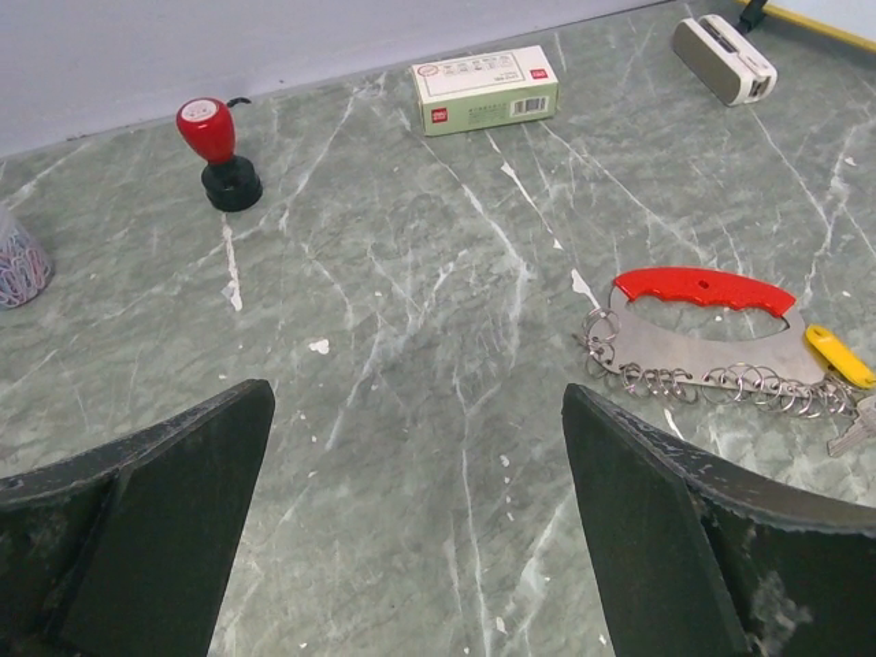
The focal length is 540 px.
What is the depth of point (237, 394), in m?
0.130
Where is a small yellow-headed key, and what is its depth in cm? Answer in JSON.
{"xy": [826, 342], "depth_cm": 33.0}
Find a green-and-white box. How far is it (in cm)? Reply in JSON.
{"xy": [503, 88], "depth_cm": 42.0}
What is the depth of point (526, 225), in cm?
39.3
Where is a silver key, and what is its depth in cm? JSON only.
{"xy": [835, 448], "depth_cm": 30.1}
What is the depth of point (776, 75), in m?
0.443
